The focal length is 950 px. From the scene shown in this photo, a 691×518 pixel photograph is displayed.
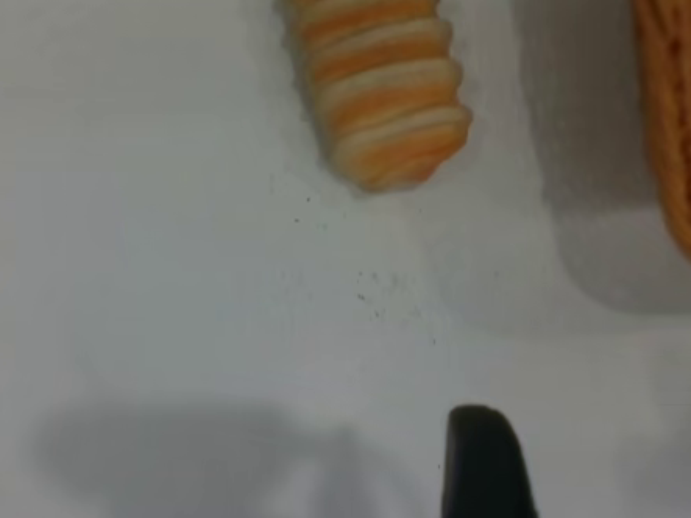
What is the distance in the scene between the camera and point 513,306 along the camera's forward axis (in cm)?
40.9

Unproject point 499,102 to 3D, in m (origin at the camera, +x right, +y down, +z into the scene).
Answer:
(0.068, -0.069, 0.424)

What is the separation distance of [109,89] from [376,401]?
0.562 feet

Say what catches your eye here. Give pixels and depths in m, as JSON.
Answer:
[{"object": "loaf", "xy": [370, 28], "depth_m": 0.379}]

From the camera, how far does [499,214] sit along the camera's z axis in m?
0.415

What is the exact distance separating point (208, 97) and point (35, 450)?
0.524ft

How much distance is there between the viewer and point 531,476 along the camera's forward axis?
1.300 ft

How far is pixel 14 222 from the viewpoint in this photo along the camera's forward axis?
385mm

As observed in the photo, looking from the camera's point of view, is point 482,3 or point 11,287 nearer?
point 11,287

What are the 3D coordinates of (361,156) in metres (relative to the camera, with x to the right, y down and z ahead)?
(0.006, -0.041, 0.378)

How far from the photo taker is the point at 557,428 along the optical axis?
402 mm

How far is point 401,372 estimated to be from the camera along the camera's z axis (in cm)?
39.7

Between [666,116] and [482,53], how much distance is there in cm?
10.5

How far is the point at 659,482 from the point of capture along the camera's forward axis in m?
0.405

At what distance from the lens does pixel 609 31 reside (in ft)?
1.434

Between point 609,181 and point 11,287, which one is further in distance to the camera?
point 609,181

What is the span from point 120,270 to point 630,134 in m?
0.230
